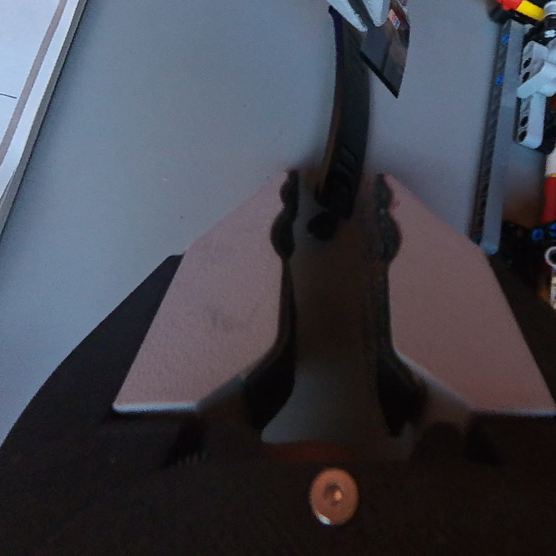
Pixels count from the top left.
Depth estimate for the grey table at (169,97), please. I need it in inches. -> 5.8 inches
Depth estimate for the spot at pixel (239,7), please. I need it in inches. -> 6.1 inches
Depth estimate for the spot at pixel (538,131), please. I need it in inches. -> 6.2 inches
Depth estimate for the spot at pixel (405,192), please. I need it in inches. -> 4.4 inches
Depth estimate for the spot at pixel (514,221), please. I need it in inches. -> 6.5 inches
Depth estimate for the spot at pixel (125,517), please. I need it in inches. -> 2.2 inches
